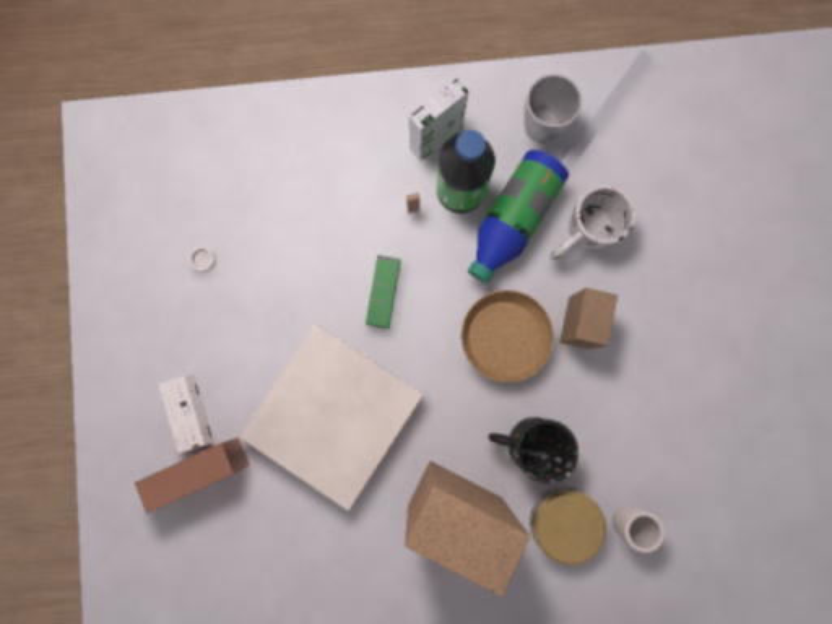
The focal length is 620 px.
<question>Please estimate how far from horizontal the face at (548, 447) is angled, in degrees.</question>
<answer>About 1°.</answer>
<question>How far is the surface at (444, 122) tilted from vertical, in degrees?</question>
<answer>About 1°.</answer>
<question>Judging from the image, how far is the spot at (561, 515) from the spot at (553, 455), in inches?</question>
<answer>About 2.8 inches.</answer>
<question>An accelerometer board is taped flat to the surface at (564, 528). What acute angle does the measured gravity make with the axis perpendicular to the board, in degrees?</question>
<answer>About 0°.</answer>
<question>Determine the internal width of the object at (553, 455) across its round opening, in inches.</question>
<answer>About 2.4 inches.</answer>
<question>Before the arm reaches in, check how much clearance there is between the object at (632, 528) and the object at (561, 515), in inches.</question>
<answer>About 0.6 inches.</answer>
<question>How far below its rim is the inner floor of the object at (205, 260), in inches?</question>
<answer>About 0.4 inches.</answer>
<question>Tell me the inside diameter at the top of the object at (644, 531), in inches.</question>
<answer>About 1.4 inches.</answer>
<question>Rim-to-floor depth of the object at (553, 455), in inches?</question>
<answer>About 2.7 inches.</answer>
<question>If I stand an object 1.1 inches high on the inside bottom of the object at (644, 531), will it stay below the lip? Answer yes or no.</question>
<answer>Yes.</answer>
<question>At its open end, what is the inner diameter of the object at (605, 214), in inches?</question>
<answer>About 2.4 inches.</answer>
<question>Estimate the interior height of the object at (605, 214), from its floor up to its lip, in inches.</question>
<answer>About 2.4 inches.</answer>
